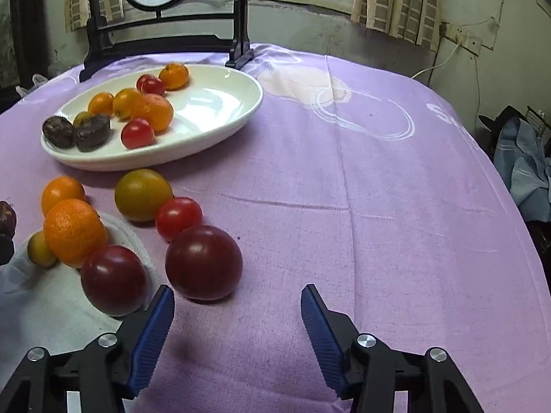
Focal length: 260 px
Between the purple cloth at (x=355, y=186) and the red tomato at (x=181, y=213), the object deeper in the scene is the purple cloth.
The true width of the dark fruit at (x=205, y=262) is 3.9 centimeters.
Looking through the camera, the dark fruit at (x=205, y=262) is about 12.1 centimeters away.
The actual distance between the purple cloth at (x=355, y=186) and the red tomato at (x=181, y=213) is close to 14.6 centimeters.
